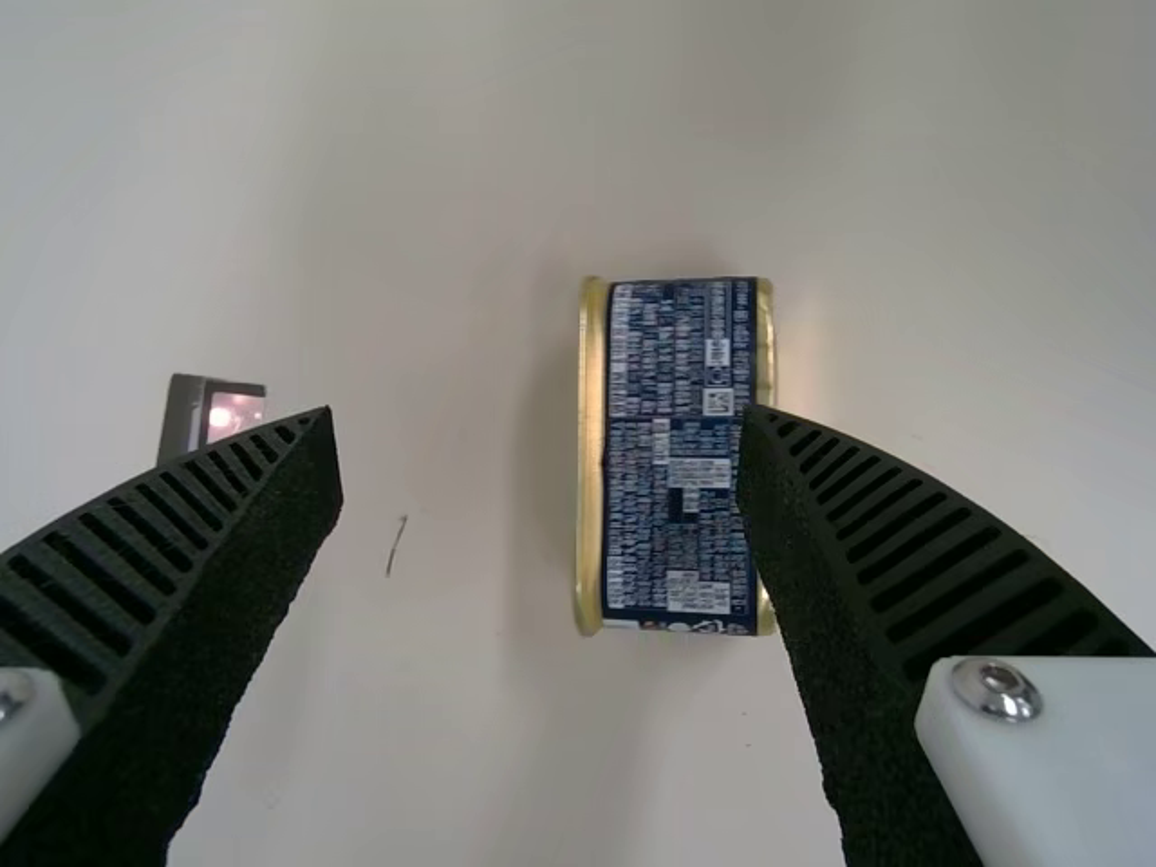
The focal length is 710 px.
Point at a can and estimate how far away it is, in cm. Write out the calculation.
Pixel: (676, 353)
Endpoints: (674, 630), (677, 281)
Size in the image = sqrt((677 - 674)^2 + (630 - 281)^2) = 349 px
True size ≈ 9.5 cm
Depth = focal length * true size / size in the image = 710 * 9.5 / 349 = 19.3 cm
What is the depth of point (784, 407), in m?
0.230
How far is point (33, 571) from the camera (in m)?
0.085
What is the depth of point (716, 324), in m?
0.191
